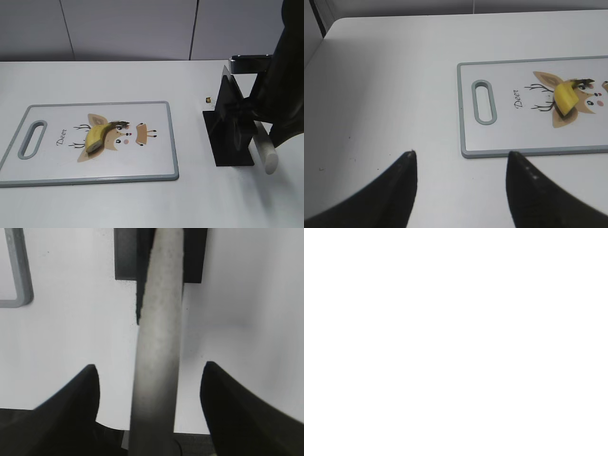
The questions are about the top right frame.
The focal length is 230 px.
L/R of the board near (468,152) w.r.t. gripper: Right
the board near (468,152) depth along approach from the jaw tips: 22 centimeters
